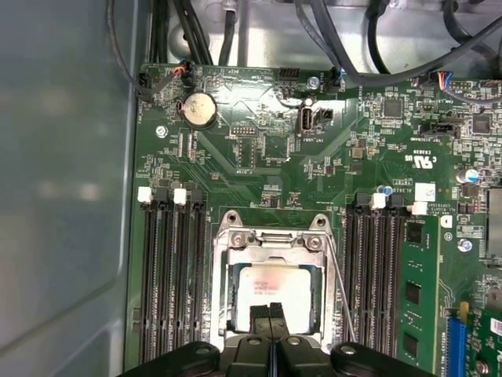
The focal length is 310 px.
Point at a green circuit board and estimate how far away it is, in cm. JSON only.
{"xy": [253, 164], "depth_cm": 19.6}
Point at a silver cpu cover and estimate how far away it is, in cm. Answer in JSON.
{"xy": [263, 266], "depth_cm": 18.7}
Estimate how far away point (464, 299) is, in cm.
19.5
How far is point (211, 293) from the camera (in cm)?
19.2
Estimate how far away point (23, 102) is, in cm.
10.1
